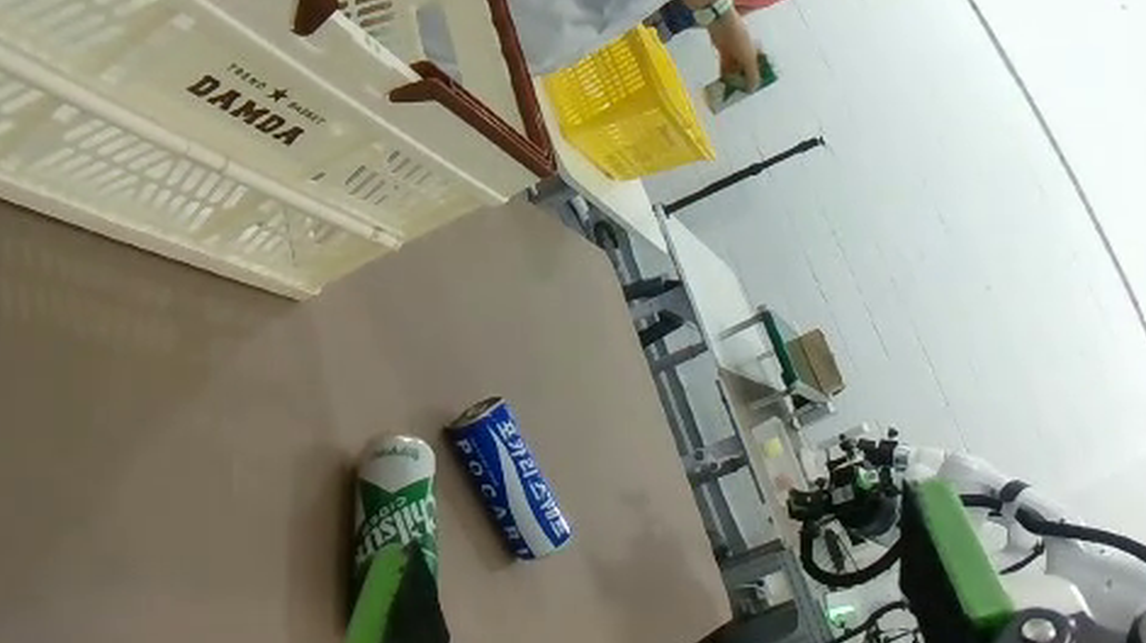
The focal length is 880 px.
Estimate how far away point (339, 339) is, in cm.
60.7
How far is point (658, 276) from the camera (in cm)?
359.7
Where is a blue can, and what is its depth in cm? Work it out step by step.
Location: (487, 439)
Edge pixels: (480, 496), (536, 466)
Apparent size = sqrt((536 - 480)^2 + (496 - 466)^2) = 64 px
True size ≈ 5.2 cm
Depth = focal length * true size / apparent size = 880 * 5.2 / 64 = 71.5 cm
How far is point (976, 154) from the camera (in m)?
4.38
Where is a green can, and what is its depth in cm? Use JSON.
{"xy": [397, 505], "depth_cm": 51.2}
